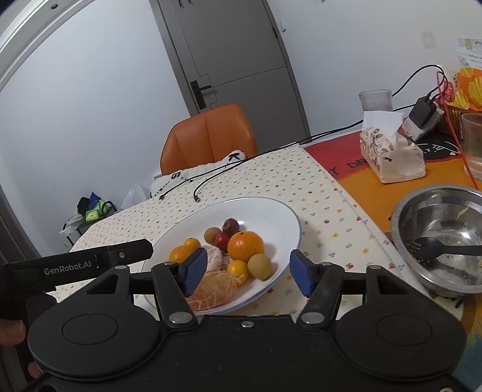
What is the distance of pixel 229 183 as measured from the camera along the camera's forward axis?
20.26 inches

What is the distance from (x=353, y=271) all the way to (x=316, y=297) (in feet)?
0.534

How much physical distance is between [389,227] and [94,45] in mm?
2217

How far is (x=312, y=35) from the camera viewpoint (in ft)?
3.335

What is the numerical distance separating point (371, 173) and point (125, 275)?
1.291 ft

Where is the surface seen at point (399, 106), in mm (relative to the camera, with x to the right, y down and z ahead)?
(575, -352, 656)

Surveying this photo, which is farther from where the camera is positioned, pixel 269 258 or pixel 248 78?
pixel 248 78

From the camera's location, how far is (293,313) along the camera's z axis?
0.188 metres

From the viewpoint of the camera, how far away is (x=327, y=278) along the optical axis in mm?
81

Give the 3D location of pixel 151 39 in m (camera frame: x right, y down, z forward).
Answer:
(-0.761, -1.251, 1.322)

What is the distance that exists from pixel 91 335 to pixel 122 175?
203.4cm

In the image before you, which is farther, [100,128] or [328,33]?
[100,128]

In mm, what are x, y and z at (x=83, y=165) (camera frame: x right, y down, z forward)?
(-1512, -310, 1643)

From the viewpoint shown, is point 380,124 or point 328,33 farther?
point 328,33

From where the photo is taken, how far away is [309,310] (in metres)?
0.060

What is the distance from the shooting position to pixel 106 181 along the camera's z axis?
1.750 m

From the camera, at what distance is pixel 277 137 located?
71.42 inches

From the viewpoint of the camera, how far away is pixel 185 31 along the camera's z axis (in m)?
1.334

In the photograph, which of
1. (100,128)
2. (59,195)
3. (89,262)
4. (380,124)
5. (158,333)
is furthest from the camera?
(59,195)

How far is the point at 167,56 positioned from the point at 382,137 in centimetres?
171.3

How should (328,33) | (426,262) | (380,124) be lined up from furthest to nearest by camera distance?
(328,33) > (380,124) > (426,262)

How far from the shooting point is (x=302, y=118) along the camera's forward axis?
175.8 cm

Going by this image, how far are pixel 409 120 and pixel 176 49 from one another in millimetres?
1665
